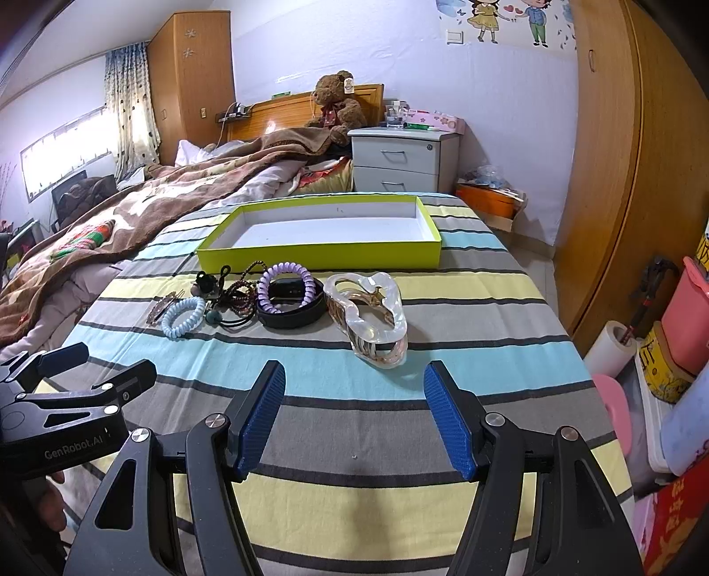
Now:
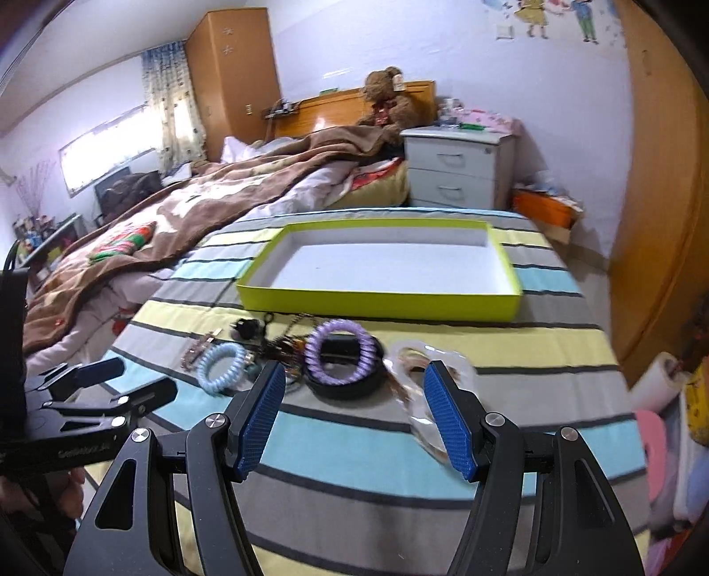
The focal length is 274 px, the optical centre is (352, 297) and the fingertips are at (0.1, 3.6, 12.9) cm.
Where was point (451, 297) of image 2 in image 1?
[379, 245]
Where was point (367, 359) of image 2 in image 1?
[309, 293]
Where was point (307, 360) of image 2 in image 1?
[258, 297]
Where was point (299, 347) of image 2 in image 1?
[251, 293]
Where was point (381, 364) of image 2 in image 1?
[321, 294]
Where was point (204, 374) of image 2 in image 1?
[168, 325]
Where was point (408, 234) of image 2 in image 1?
[347, 209]
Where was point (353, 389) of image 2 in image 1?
[299, 318]
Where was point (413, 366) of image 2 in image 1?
[349, 296]
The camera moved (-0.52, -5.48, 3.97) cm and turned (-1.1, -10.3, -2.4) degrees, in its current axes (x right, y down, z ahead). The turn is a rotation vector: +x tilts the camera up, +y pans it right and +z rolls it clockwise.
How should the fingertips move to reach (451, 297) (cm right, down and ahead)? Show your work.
Match in image 1: (379, 245)
Lens distortion: small
Without the rotation = (379, 245) rotated by (1.1, 10.3, 2.4) degrees = (433, 240)
Parallax in y = 240 - 297 = -57 px
Pixels from centre = 240 - 297 = -57 px
Depth = (focal length * move down - pixels from centre * move ahead) / parallax = (274 * (-5.48) - (-57) * 3.97) / (-57) = (-1501.52 - (-226.29)) / (-57) = -1275.23 / (-57) = 22.4 cm
Right of the camera: about 8.4 cm
Down from the camera: about 0.0 cm
Offset = (right, down, depth) - fingertips = (8.4, 0.0, 22.4) - (0.1, 3.6, 12.9) = (8.3, -3.6, 9.5) cm
Would the fingertips close on that exact spot? no
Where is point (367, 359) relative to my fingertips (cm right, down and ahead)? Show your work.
Match in image 1: (309, 293)
Lens distortion: small
Without the rotation = (309, 293) rotated by (1.1, 10.3, 2.4) degrees = (359, 287)
Parallax in y = 287 - 359 = -72 px
Pixels from centre = 287 - 297 = -10 px
Depth = (focal length * move down - pixels from centre * move ahead) / parallax = (274 * (-5.48) - (-10) * 3.97) / (-72) = (-1501.52 - (-39.7)) / (-72) = -1461.82 / (-72) = 20.3 cm
Right of the camera = (x - centre x) * depth / focal length = (367 - 352) * 20.3 / 274 = 1.1 cm
Down from the camera = (y - centre y) * depth / focal length = (359 - 297) * 20.3 / 274 = 4.6 cm
Offset = (right, down, depth) - fingertips = (1.1, 4.6, 20.3) - (0.1, 3.6, 12.9) = (1.0, 1.0, 7.4) cm
Would the fingertips close on that exact spot? no
